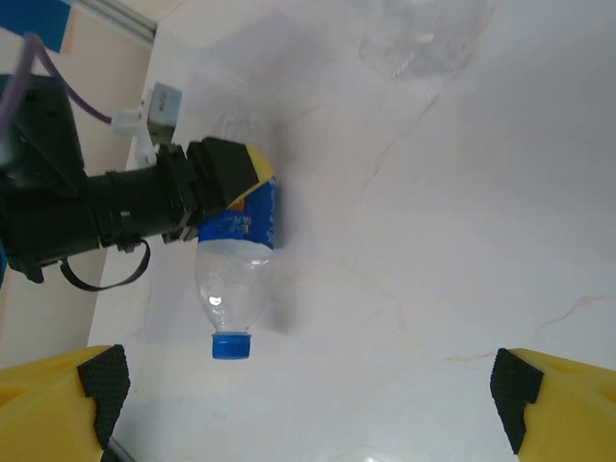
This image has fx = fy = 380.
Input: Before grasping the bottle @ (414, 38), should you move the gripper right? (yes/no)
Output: yes
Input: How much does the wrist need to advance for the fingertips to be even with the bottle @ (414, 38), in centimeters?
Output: 27 centimeters
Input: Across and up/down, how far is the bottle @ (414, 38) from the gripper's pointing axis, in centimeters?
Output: right 8 centimeters, up 7 centimeters
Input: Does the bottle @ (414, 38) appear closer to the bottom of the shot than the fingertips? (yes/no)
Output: no
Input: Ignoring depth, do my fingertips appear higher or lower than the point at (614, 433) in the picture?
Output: higher
